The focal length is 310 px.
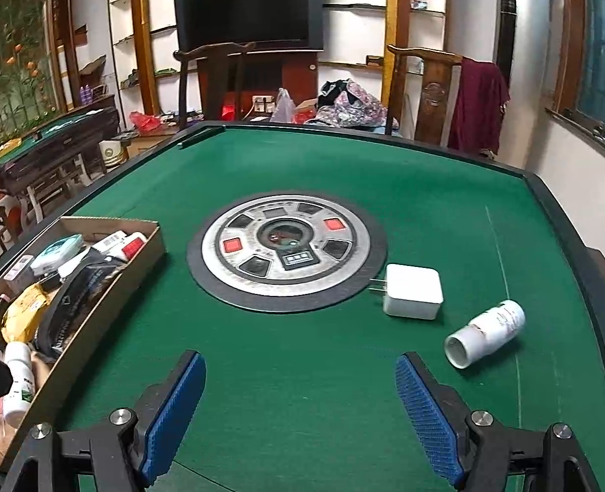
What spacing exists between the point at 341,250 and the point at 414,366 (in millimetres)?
238

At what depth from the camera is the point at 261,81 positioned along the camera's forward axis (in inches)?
85.53

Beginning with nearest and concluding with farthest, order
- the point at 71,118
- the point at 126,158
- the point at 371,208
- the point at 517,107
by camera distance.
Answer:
the point at 371,208 → the point at 517,107 → the point at 71,118 → the point at 126,158

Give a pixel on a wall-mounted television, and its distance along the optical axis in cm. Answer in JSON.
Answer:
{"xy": [249, 11], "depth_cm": 175.0}

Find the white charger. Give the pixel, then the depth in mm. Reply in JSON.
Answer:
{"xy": [411, 298], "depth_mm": 246}

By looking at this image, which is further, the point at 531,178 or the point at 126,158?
the point at 126,158

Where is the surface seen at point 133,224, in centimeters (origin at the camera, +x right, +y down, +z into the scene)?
(-19.4, -2.8, 31.6)

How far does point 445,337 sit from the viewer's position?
0.24 m

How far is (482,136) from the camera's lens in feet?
3.27

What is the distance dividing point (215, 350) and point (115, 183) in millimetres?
460

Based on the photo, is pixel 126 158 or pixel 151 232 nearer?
pixel 151 232

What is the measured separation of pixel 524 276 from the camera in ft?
0.98

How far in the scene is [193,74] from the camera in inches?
90.75

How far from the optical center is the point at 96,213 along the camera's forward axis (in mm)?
424

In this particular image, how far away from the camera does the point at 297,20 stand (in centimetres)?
172.5

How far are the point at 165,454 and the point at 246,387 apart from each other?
15.1cm

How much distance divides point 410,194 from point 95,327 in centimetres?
43.8

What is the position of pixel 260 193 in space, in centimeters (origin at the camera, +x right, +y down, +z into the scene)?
(-6.1, -7.7, 43.9)

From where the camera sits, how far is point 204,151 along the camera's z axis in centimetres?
60.6

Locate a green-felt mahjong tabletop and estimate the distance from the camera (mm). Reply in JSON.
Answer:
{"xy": [304, 163], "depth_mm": 532}

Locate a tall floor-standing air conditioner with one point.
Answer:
[521, 13]
